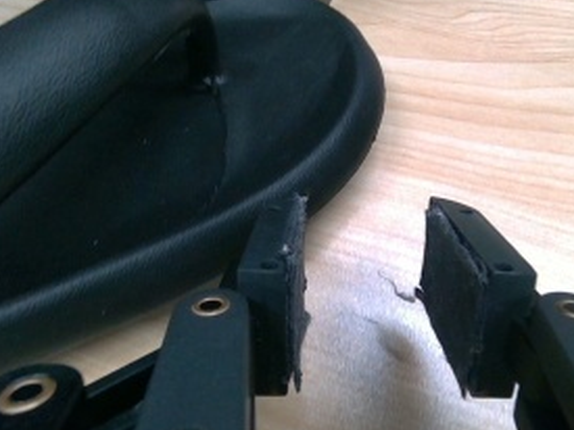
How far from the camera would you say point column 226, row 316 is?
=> The depth is 67 mm.
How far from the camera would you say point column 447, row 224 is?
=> The depth is 86 mm.
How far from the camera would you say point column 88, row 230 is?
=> The depth is 115 mm.
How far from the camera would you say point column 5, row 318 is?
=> The depth is 93 mm.
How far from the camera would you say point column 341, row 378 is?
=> The depth is 112 mm.
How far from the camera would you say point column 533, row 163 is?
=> The depth is 149 mm.
